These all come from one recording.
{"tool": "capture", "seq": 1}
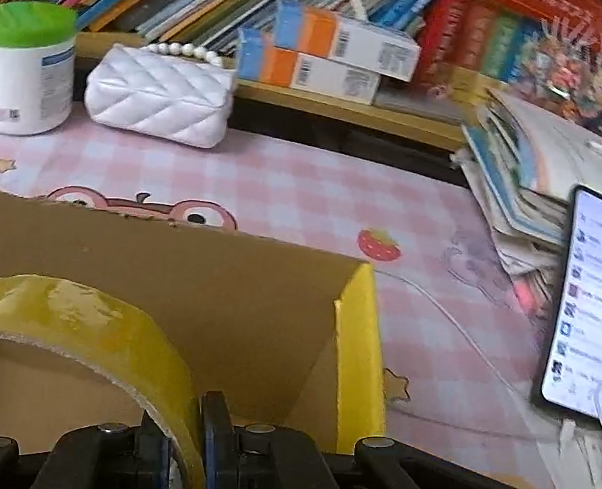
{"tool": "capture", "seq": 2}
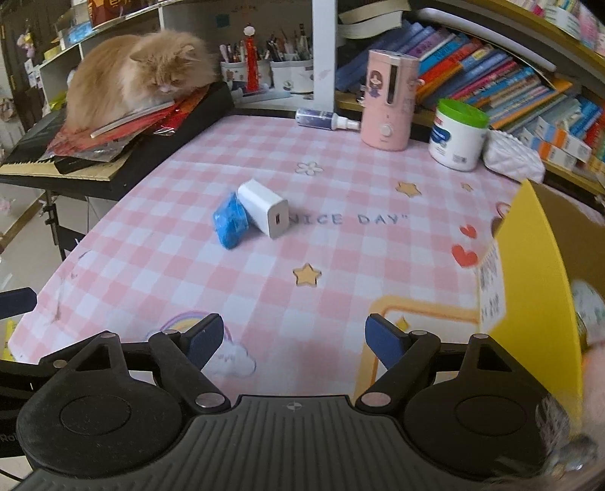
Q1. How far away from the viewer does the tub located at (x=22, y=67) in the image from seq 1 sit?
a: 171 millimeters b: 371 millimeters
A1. b

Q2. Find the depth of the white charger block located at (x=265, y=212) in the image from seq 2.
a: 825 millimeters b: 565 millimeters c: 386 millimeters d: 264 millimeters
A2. d

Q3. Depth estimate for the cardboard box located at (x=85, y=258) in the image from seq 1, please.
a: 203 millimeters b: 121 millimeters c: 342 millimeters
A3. a

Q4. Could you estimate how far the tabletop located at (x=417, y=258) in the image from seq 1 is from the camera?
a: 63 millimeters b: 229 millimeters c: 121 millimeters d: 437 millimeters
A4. d

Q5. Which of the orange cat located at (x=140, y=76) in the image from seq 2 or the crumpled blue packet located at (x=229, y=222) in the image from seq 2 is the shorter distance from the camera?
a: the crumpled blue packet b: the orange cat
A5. a

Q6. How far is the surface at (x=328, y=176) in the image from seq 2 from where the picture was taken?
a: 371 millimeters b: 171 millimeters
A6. a

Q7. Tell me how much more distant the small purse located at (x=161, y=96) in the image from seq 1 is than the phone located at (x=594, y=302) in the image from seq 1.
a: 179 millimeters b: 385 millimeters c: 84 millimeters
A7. c

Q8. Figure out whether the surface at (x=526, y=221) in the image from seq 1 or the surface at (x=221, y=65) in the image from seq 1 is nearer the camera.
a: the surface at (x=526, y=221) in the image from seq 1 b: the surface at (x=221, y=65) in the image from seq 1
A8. a

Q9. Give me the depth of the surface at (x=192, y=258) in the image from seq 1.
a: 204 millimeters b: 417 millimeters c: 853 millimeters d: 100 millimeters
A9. a

